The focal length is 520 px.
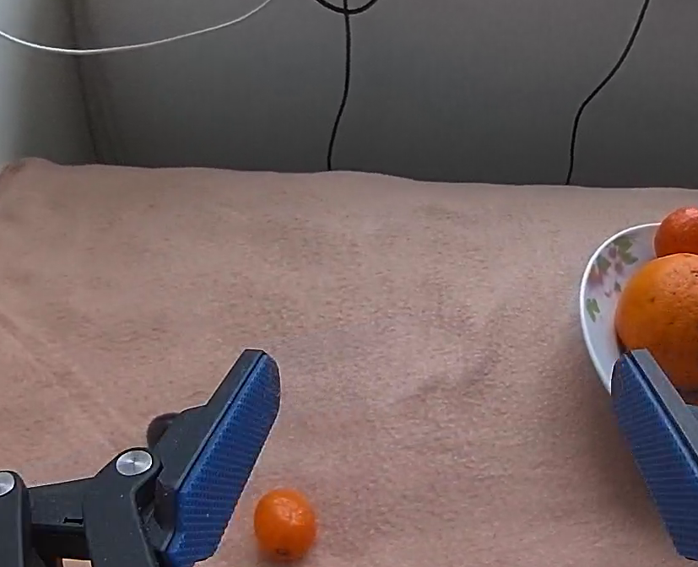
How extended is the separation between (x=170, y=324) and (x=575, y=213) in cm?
26.7

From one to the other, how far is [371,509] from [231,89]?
0.379 metres

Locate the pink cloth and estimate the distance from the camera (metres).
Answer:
(288, 290), 0.274 metres

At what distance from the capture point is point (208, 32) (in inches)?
15.95

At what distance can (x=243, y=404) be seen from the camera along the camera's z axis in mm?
104

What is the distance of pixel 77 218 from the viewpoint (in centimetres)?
30.7

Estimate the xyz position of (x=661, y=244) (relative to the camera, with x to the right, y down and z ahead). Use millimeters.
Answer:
(172, -18, 251)

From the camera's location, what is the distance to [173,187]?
0.333 m

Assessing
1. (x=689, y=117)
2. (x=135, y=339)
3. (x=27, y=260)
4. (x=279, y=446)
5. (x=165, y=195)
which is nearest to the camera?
(x=279, y=446)

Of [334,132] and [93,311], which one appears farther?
[334,132]

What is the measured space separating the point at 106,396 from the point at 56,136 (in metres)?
0.312

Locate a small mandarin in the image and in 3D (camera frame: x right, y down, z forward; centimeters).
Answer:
[285, 524], at (-2.6, 8.8, 17.6)

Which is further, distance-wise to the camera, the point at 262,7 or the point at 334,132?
the point at 334,132

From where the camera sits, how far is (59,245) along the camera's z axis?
0.289 metres

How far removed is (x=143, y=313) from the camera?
0.260 meters

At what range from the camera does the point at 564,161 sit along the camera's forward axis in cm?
48.4

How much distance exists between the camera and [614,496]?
19.2 cm

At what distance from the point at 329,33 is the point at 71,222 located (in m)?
0.256

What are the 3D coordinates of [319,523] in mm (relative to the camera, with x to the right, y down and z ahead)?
(-15, 96, 192)
